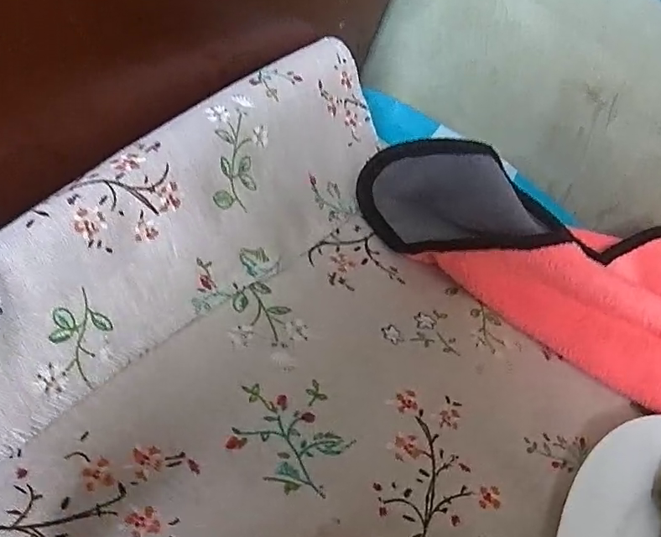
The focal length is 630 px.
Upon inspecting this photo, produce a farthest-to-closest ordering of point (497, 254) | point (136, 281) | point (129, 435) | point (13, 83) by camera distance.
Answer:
1. point (497, 254)
2. point (136, 281)
3. point (129, 435)
4. point (13, 83)

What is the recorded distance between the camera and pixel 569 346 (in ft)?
0.894

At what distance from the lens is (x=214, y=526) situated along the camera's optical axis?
0.554 ft

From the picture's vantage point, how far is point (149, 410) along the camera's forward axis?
188mm

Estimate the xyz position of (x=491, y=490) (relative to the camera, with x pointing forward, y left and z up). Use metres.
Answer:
(0.212, -0.061, -0.076)

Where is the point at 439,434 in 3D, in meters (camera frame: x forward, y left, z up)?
(0.220, -0.040, -0.058)

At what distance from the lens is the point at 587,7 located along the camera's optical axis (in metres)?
0.317

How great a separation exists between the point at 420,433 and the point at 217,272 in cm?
9.4

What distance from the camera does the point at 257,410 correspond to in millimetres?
201

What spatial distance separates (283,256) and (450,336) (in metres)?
0.076

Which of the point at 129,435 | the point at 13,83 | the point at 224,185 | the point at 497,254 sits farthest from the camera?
the point at 497,254

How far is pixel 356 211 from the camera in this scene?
297 millimetres

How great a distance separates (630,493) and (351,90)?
225 mm

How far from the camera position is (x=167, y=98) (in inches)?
9.06

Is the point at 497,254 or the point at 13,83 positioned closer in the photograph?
the point at 13,83

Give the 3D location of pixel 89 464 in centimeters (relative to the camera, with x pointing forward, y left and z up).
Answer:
(16.9, 7.1, -5.7)

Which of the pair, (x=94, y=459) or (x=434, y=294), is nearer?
(x=94, y=459)

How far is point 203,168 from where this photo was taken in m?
0.225

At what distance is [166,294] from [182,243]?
0.019 metres

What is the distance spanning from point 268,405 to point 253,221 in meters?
0.074

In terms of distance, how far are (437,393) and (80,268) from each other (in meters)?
0.136

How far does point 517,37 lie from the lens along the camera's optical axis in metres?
0.351

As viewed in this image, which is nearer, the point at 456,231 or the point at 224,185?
the point at 224,185
